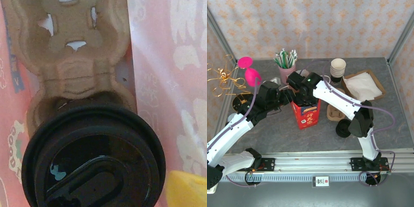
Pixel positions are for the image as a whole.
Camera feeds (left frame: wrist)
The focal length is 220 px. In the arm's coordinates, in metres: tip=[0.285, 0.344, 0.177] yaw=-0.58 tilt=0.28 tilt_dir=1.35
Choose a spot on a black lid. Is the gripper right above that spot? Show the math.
Black lid: at (94, 173)
Spot straight below the gripper: (84, 152)
Offset right in the picture ≈ 0.005 m
Offset up in the picture ≈ -0.012 m
Picture right, in the arm's axes = (cos(yaw), sin(yaw)) = (cos(-0.58), sin(-0.58)) = (0.836, -0.548)
Picture up, in the arm's axes = (-sin(yaw), cos(yaw)) = (0.548, 0.836)
Move = offset right * picture right + offset up * picture up = 0.005 * (0.836, -0.548) + (-0.012) * (0.548, 0.836) = (-0.002, -0.013) m
New position = tip + move = (0.285, 0.344) + (-0.002, -0.013) = (0.283, 0.331) m
Distance to move = sqrt((-0.002)^2 + (-0.013)^2) = 0.013 m
Lined up (within 0.02 m)? 0.013 < 0.02, so yes
